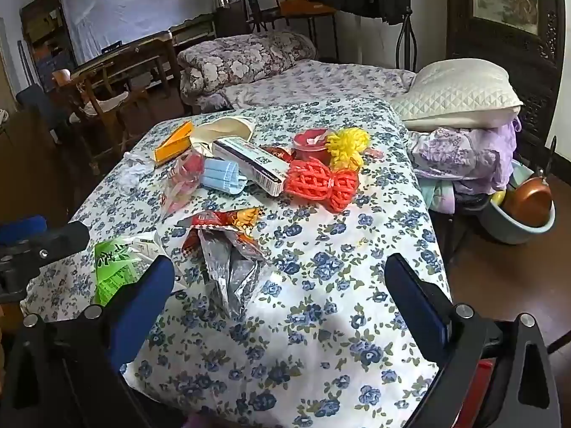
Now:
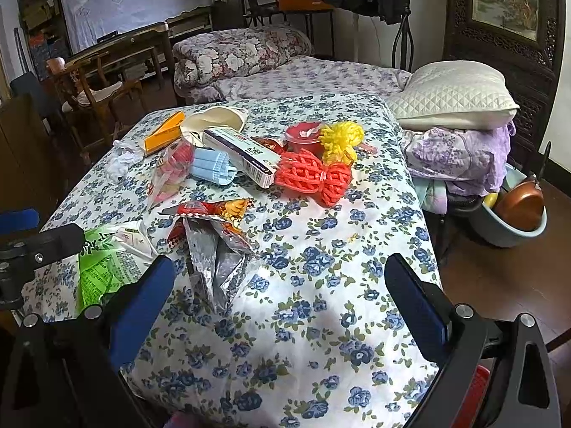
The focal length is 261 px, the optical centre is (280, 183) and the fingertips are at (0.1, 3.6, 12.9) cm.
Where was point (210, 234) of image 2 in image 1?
[223, 243]
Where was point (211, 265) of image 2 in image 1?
[225, 272]
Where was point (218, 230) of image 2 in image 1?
[231, 240]
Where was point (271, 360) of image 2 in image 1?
[285, 361]
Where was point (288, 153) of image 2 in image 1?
[296, 161]
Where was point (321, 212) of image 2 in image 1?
[330, 218]
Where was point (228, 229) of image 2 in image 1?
[241, 238]
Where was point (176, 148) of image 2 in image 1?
[186, 159]
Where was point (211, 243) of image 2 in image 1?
[225, 252]
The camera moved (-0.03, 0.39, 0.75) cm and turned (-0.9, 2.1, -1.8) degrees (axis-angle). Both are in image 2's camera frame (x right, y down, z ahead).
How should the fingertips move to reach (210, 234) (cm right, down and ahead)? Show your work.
In image 1: (223, 243)
Lens distortion: small
Corrected for the turn = (223, 243) rotated by (0.9, -2.1, 1.8) degrees = (211, 237)
Parallax in y = 237 − 234 = 3 px, too small to triangulate
Depth by eye ≈ 17.4 cm
Right of the camera ≈ -4.9 cm
Down from the camera ≈ 3.5 cm
From the fingertips = (right, down, depth) − fingertips = (-4.9, 3.5, 17.4) − (0.1, 3.6, 12.9) = (-5.0, -0.1, 4.5) cm
Between the fingers? no
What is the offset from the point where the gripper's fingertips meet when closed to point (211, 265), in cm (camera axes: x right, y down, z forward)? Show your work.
In image 1: (225, 272)
Lens distortion: small
Corrected for the turn = (225, 272) rotated by (0.9, -2.1, 1.8) degrees = (213, 266)
Parallax in x = 213 − 211 = 2 px, too small to triangulate
Depth by eye ≈ 17.5 cm
Right of the camera ≈ -4.9 cm
Down from the camera ≈ 5.8 cm
From the fingertips = (right, down, depth) − fingertips = (-4.9, 5.8, 17.5) − (0.1, 3.6, 12.9) = (-5.0, 2.2, 4.6) cm
Between the fingers? no
